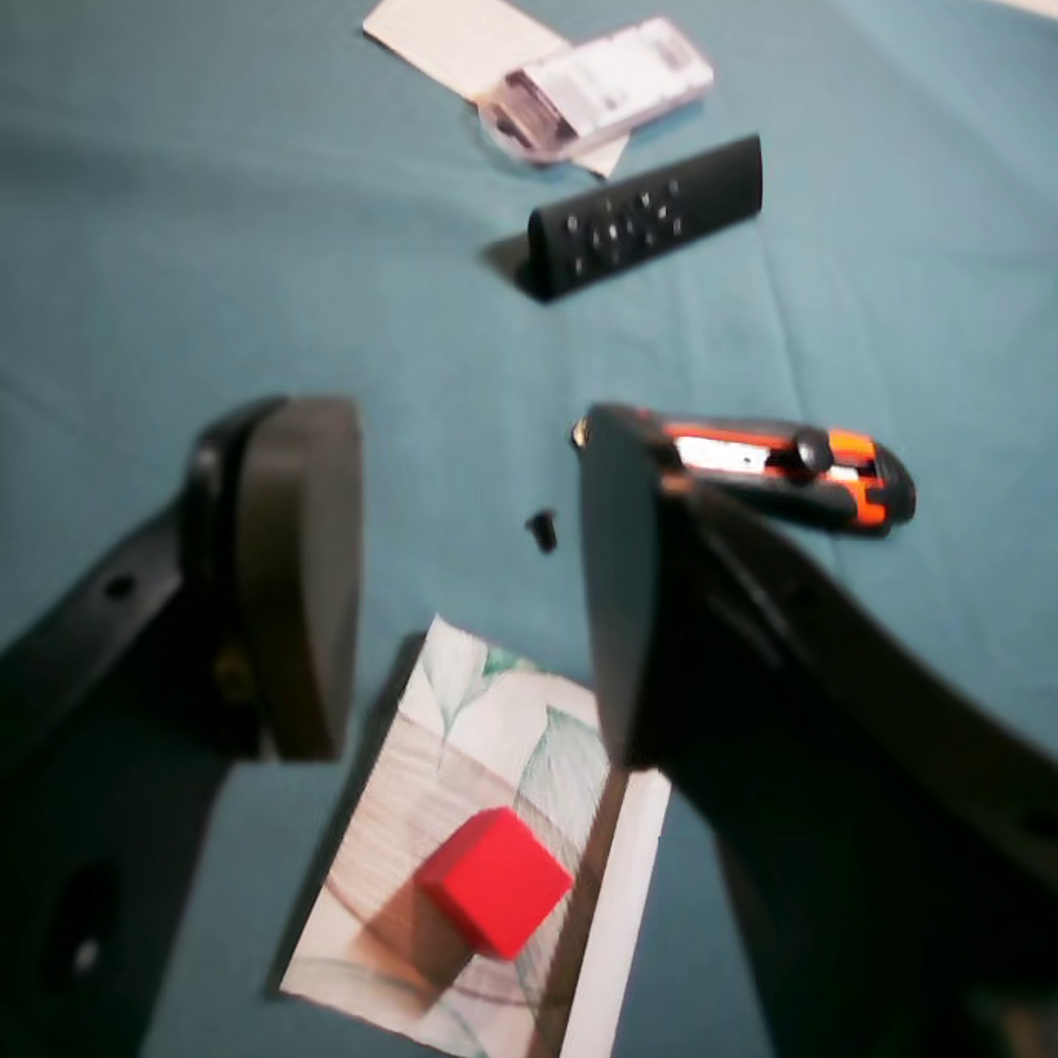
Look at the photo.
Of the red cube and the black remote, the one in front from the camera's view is the red cube.
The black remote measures 0.04 m across.
